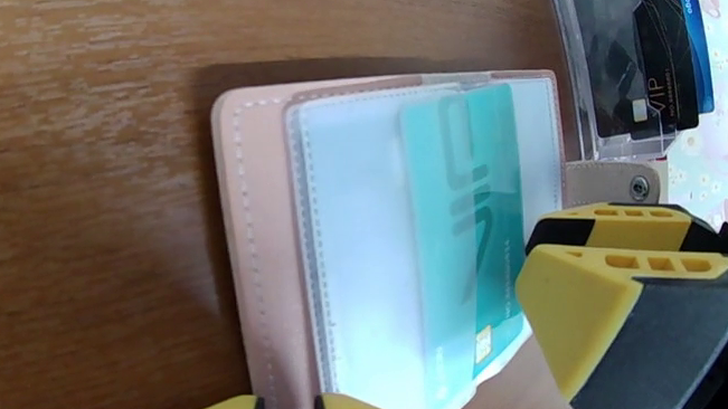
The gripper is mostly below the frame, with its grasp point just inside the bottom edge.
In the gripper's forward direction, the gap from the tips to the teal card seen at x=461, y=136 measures 2 inches.
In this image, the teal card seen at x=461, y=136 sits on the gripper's right.
